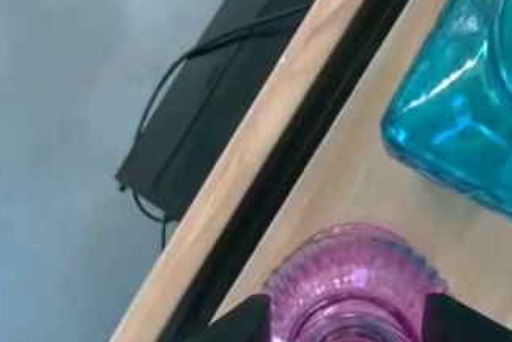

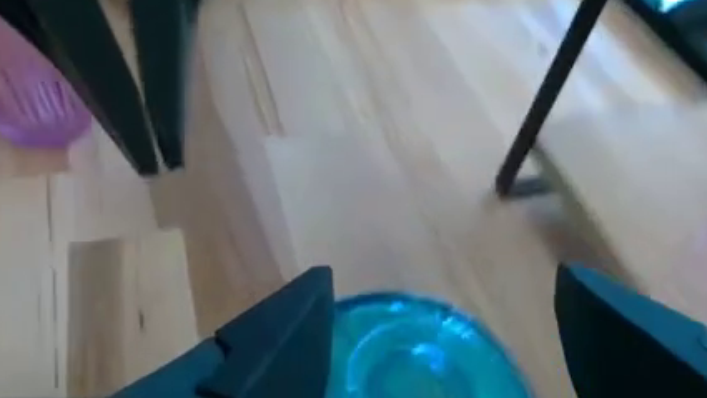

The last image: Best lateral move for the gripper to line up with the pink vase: left.
